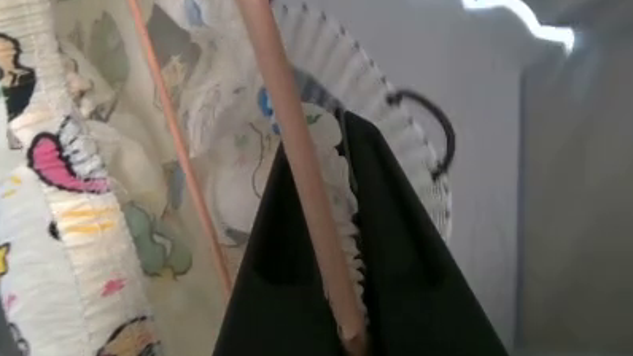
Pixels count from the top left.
[INFO] depth at the point at x=482, y=142: 1.46 m
[INFO] depth at the point at x=476, y=135: 1.45 m
[INFO] depth at the point at x=584, y=169: 1.32 m
[INFO] depth at the point at x=625, y=337: 1.15 m
[INFO] depth at the point at x=566, y=216: 1.33 m
[INFO] depth at the point at x=508, y=301: 1.43 m
[INFO] distance the point at x=462, y=220 to the point at x=476, y=135: 0.24 m
